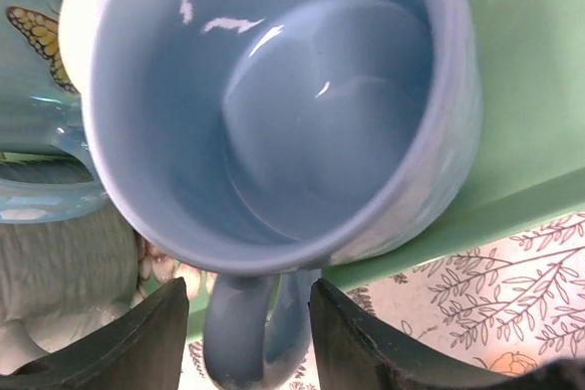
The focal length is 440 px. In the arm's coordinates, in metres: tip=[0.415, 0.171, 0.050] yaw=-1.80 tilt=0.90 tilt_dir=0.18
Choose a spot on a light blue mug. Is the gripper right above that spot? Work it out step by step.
Light blue mug: at (282, 104)
Where the gripper would land: (293, 270)
Error right in the picture ≈ 0.004 m
Error up in the picture ≈ 0.067 m
Picture right, in the arm's axes = (cos(yaw), sin(yaw)) = (cos(-1.80), sin(-1.80)) = (-0.227, -0.974)
Picture up, in the arm's axes = (-sin(yaw), cos(yaw)) = (0.974, -0.227)
Move = error right × picture right + error up × picture up = 0.004 × (-0.227, -0.974) + 0.067 × (0.974, -0.227) = (0.064, -0.019) m
New position = tip + move = (0.415, 0.171) + (0.064, -0.019) = (0.479, 0.152) m
Distance to move = √(0.064² + (-0.019)²) = 0.067 m
Lined up (within 0.02 m)? 0.067 ≥ 0.02, so no
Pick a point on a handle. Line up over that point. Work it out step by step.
Handle: at (256, 350)
Where the gripper would land: (293, 270)
Error right in the picture ≈ 0.018 m (as if seen from straight overhead; perspective puts the point's pixel left of the landing spot)
Error up in the picture ≈ -0.009 m
Picture right, in the arm's axes = (cos(yaw), sin(yaw)) = (cos(-1.80), sin(-1.80)) = (-0.227, -0.974)
Picture up, in the arm's axes = (-sin(yaw), cos(yaw)) = (0.974, -0.227)
Move = error right × picture right + error up × picture up = 0.018 × (-0.227, -0.974) + (-0.009) × (0.974, -0.227) = (-0.013, -0.015) m
New position = tip + move = (0.415, 0.171) + (-0.013, -0.015) = (0.402, 0.156) m
Distance to move = √((-0.013)² + (-0.015)²) = 0.01985 m
Already lined up (within 0.02 m)? 0.01985 < 0.02, so yes
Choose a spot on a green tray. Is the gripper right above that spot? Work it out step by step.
Green tray: at (572, 43)
Where the gripper would land: (293, 270)
Error right in the picture ≈ 0.095 m
Error up in the picture ≈ 0.080 m
Picture right, in the arm's axes = (cos(yaw), sin(yaw)) = (cos(-1.80), sin(-1.80)) = (-0.227, -0.974)
Picture up, in the arm's axes = (-sin(yaw), cos(yaw)) = (0.974, -0.227)
Move = error right × picture right + error up × picture up = 0.095 × (-0.227, -0.974) + 0.080 × (0.974, -0.227) = (0.056, -0.111) m
New position = tip + move = (0.415, 0.171) + (0.056, -0.111) = (0.471, 0.060) m
Distance to move = √(0.056² + (-0.111)²) = 0.124 m
Lined up (within 0.02 m)? 0.124 ≥ 0.02, so no
